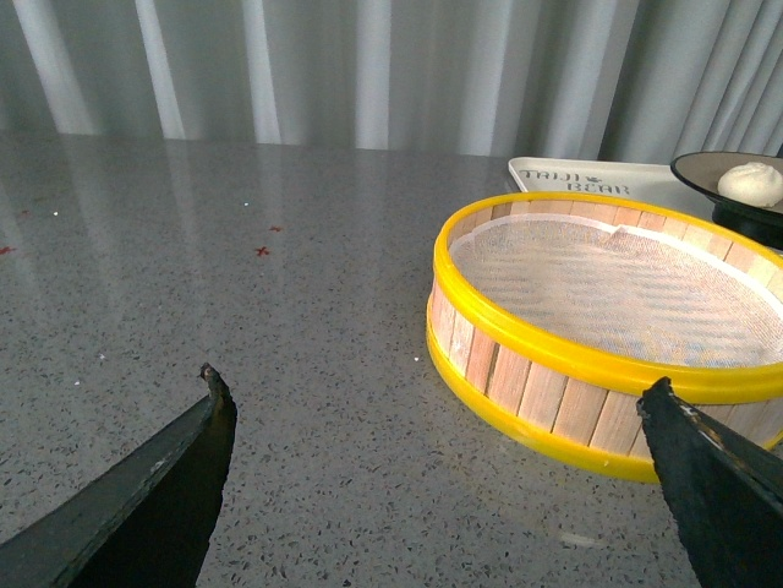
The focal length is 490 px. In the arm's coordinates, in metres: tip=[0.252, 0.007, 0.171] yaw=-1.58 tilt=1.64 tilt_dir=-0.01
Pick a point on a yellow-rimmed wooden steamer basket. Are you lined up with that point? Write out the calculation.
Yellow-rimmed wooden steamer basket: at (556, 370)
Spot straight below the gripper: below the image
Gap right in the image ≈ 0.068 m
Gap up in the image ≈ 0.104 m
Image right, in the arm's axes = (cos(yaw), sin(yaw)) = (cos(-1.58), sin(-1.58)) = (-0.009, -1.000)
Image up, in the arm's axes = (-sin(yaw), cos(yaw)) = (1.000, -0.009)
Move = gap right × image right + gap up × image up = 0.068 × (-0.009, -1.000) + 0.104 × (1.000, -0.009) = (0.103, -0.069) m
Target = tip + move = (0.252, 0.007) + (0.103, -0.069) = (0.355, -0.062) m
Length of the move = √(0.103² + (-0.069)²) = 0.124 m
Lined up (within 0.02 m)? 0.124 ≥ 0.02, so no
